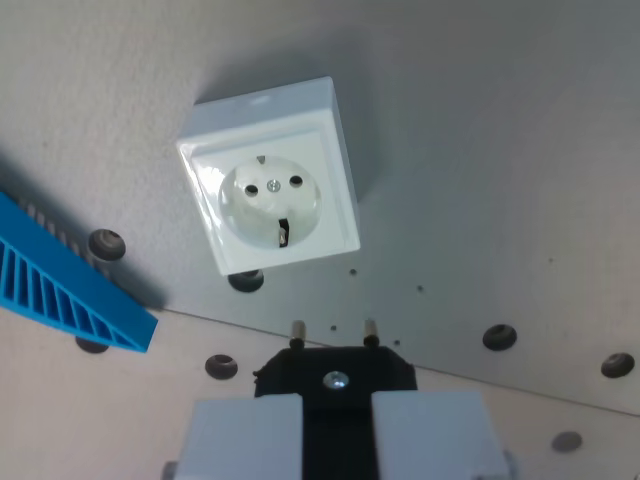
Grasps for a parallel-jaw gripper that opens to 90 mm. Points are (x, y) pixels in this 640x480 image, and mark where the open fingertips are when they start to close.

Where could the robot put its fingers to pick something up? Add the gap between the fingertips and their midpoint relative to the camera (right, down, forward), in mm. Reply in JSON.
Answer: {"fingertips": [[183, 189], [372, 151]], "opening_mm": 81, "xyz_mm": [-15, -34, 261]}

